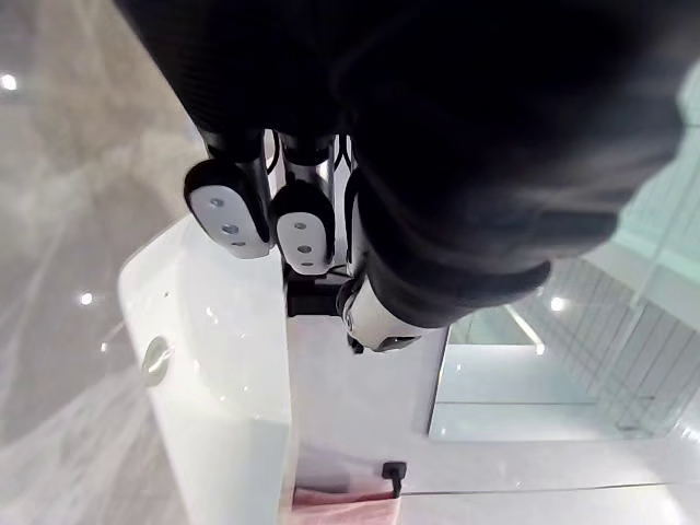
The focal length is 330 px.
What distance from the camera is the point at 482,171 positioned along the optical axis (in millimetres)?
52

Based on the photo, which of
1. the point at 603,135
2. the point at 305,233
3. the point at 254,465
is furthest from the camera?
the point at 254,465

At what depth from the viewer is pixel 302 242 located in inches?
4.21

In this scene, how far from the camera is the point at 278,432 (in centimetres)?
50.4

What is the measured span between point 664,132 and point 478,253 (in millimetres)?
31

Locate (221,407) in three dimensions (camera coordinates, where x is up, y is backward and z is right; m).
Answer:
(-0.184, -0.451, -0.187)

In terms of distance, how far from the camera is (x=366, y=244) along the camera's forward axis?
7.5 cm

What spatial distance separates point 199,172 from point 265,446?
48.7cm

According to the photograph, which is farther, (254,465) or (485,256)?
(254,465)

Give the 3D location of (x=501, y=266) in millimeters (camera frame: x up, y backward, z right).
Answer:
(1, -63, 27)

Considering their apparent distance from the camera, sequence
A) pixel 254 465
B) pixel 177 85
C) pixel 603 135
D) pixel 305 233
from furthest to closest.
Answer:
pixel 254 465 > pixel 305 233 > pixel 177 85 > pixel 603 135

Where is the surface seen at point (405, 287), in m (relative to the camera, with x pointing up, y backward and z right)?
(-0.003, -0.071, 0.010)

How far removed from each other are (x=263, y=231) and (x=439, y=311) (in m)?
0.065

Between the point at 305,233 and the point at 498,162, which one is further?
the point at 305,233

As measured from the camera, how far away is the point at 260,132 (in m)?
0.086

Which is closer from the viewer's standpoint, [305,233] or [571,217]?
[571,217]

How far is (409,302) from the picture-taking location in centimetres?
7.7

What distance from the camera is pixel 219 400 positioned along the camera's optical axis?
45.0 cm

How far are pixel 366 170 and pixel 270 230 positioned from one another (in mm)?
56

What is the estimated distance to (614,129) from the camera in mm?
47

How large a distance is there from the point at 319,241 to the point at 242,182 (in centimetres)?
2.9

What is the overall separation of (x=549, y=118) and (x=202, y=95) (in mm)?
69

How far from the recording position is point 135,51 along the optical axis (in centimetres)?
19.3
